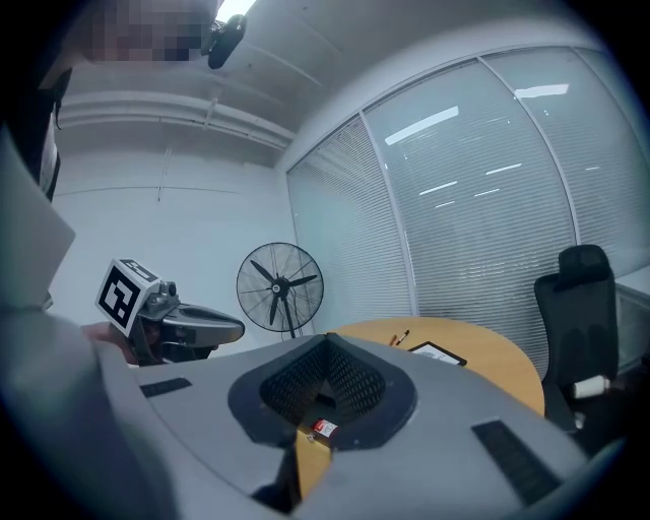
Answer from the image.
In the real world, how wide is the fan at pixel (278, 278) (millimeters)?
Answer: 752 mm
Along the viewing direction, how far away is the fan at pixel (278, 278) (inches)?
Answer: 49.3 in
